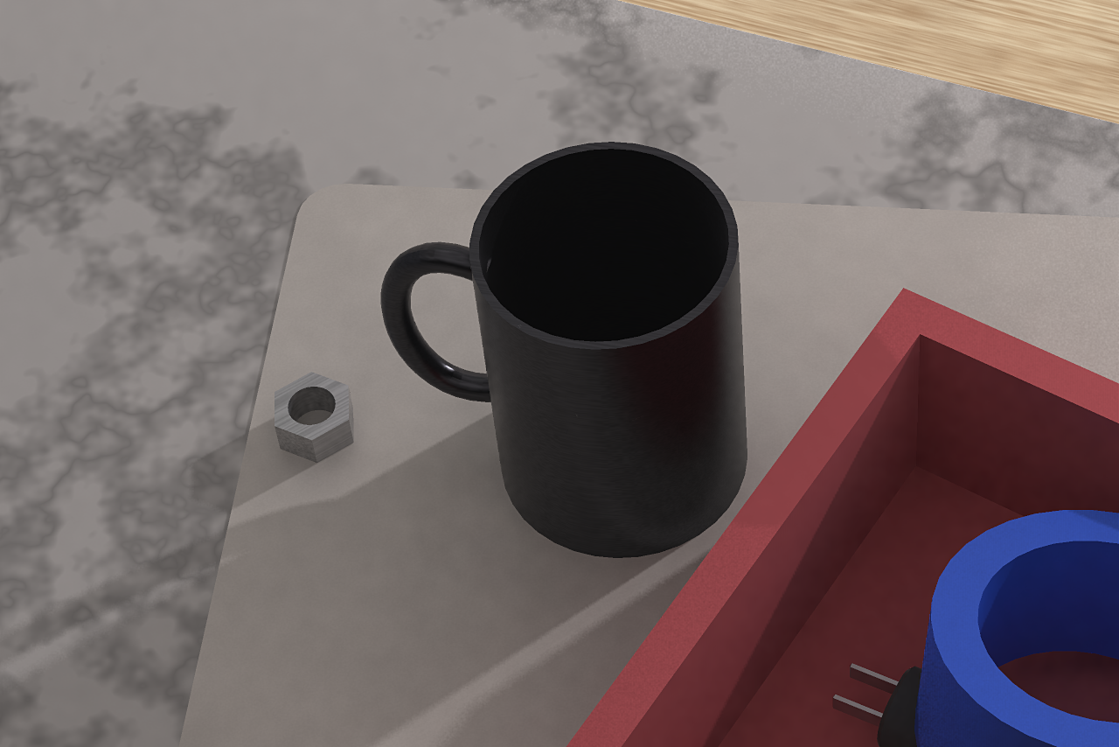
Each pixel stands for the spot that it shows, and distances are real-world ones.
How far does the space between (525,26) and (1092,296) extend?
24.8cm

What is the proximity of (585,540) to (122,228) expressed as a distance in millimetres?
230

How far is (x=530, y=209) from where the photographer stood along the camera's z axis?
100.7 centimetres

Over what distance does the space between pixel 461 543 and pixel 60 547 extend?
13.7 centimetres

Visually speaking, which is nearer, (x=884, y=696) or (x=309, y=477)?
(x=884, y=696)

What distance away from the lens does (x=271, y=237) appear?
3.725 feet

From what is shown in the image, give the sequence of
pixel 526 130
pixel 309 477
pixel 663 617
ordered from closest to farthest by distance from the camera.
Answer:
pixel 663 617 → pixel 309 477 → pixel 526 130

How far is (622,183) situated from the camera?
1.009m

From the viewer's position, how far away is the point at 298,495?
1063 mm

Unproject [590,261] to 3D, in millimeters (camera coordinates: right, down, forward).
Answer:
(10, -38, 1040)

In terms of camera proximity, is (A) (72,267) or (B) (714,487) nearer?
(B) (714,487)

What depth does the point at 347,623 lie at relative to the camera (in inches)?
40.53

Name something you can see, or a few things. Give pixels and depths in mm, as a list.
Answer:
- nut (305, 401): 1079 mm

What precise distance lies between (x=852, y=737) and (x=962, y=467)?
10.5cm

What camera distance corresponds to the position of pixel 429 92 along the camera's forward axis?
117.4 centimetres

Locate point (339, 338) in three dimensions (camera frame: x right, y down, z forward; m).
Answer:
(-0.078, -0.013, 1.103)

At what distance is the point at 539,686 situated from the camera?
1.009 m

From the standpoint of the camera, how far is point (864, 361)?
98.6 cm
